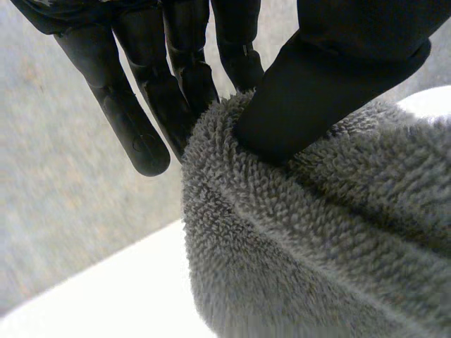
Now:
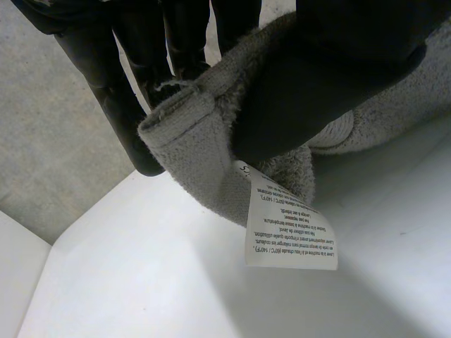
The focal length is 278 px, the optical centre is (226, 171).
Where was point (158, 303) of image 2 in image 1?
out of view
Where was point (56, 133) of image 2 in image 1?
[35, 208]
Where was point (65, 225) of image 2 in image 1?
[12, 307]
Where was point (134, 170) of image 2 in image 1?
[105, 260]
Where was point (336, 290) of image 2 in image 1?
out of view
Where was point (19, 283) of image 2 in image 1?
out of view
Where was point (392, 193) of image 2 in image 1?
out of view
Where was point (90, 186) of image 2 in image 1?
[53, 268]
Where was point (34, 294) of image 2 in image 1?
out of view
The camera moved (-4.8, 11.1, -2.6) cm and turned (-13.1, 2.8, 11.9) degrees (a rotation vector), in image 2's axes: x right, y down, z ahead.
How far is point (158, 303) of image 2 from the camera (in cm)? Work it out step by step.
In image 1: out of view, so can't triangulate
Estimated depth ~ 24.9 cm
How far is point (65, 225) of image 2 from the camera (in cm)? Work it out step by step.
In image 1: (12, 307)
Lens distortion: small
Corrected for the turn = (12, 307) rotated by (13.1, -2.8, -11.9) degrees = (37, 277)
Parallax in y = 277 - 225 = 52 px
Pixels from centre = 277 - 171 = 106 px
Depth = (focal length * move down - pixels from centre * move ahead) / parallax = (278 * 11.1 - 106 * (-2.6)) / 52 = (3085.8 - (-275.6)) / 52 = 3361.4 / 52 = 64.6 cm
